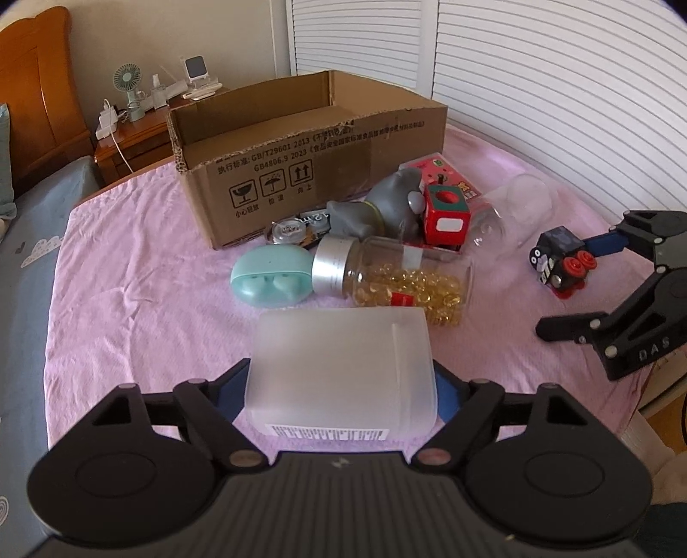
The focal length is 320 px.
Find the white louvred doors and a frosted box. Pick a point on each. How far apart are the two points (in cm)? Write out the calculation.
White louvred doors: pixel (558, 86), depth ≈ 36.5 cm
Frosted box: pixel (340, 369), depth ≈ 12.6 cm
Difference across the image ≈ 52.6 cm
Depth difference = 36.5 − 12.6 = 23.9 cm
Total distance = √(difference across the image² + depth difference²) = √(52.6² + 23.9²) = 57.8 cm
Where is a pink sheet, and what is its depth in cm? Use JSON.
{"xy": [128, 256], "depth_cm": 24.8}
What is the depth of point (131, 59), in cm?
72.7
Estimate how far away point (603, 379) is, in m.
0.155
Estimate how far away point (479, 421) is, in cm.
7.2
